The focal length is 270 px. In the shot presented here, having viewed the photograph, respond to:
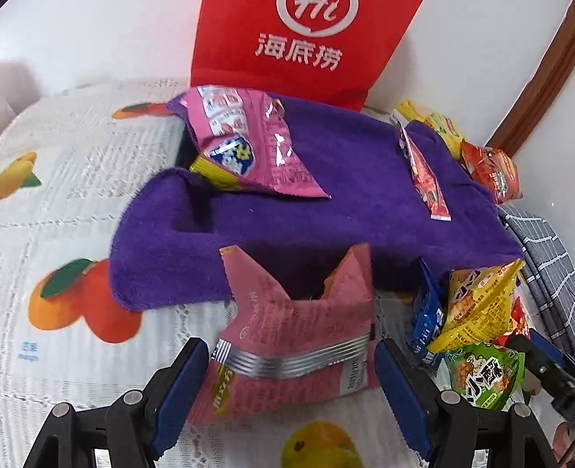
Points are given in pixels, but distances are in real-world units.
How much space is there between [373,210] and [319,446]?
190 mm

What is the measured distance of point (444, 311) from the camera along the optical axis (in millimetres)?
138

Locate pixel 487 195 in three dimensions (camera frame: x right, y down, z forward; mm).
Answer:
(253, -59, 277)

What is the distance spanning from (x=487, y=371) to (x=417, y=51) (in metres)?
0.495

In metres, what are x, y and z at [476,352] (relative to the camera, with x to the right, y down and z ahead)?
(0.121, 0.070, 0.130)

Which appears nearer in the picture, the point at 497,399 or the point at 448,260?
the point at 497,399

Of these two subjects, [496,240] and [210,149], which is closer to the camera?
[210,149]

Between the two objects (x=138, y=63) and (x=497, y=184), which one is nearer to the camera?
(x=138, y=63)

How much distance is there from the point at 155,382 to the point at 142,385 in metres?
0.047

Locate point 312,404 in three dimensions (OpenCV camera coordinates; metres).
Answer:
(0.013, 0.086, 0.119)

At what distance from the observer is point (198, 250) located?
122mm

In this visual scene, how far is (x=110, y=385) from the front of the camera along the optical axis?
0.319 feet

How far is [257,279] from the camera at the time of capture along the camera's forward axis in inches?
3.81

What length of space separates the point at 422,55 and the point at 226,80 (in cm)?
35.9

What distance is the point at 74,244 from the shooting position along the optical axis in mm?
139

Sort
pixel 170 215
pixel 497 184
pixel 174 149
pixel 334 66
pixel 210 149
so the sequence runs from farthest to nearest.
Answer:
pixel 497 184
pixel 334 66
pixel 174 149
pixel 210 149
pixel 170 215

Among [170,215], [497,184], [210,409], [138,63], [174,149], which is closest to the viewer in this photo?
[210,409]

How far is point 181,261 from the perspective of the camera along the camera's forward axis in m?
0.122

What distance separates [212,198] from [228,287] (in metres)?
0.074

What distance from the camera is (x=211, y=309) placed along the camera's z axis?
0.140m

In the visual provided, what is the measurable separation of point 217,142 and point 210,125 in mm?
15

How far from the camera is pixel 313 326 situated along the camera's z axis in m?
0.101

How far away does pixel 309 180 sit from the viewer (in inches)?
8.44
